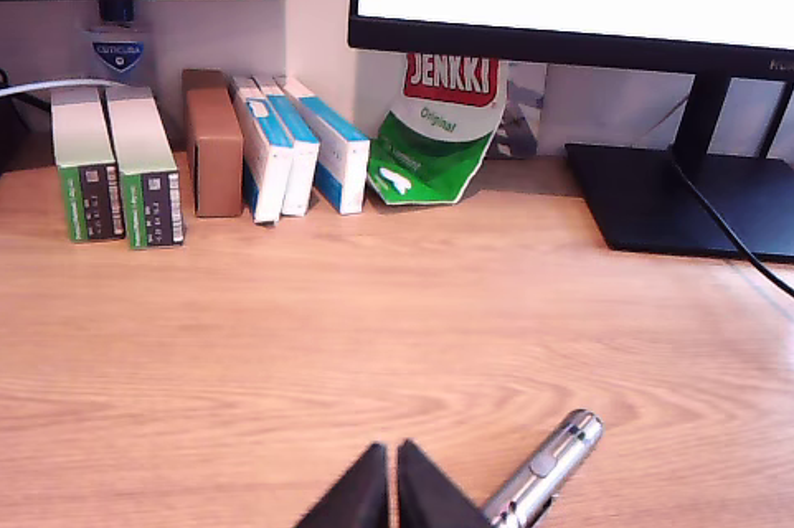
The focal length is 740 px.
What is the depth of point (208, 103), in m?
0.516
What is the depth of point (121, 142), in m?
0.454
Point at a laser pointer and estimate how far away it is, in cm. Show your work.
Pixel: (545, 474)
Edge pixels: (526, 458), (562, 485)
Size in the image = sqrt((562 - 526)^2 + (485 - 458)^2) = 45 px
Real size: about 1.7 cm
Depth = focal length * real size / size in the image = 740 * 1.7 / 45 = 28.0 cm
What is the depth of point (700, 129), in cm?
57.6
